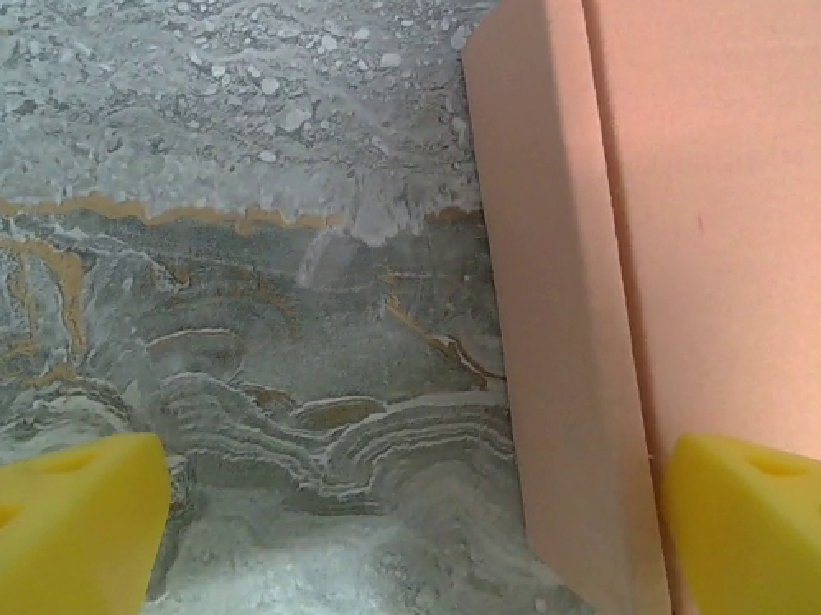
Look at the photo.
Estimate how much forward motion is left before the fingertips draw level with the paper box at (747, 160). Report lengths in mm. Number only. 28
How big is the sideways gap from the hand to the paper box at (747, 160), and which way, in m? 0.052 right
